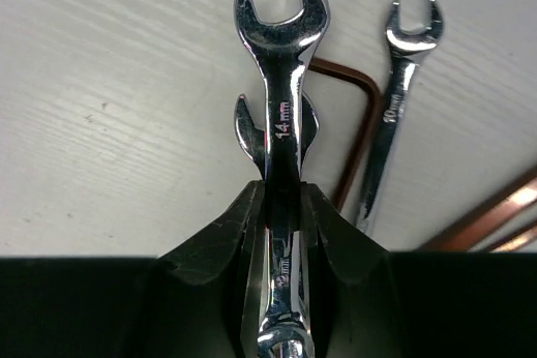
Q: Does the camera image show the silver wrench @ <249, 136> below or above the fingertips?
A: Above
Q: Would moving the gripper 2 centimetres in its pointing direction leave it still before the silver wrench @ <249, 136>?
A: No
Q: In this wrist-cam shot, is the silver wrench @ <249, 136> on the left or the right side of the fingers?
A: Left
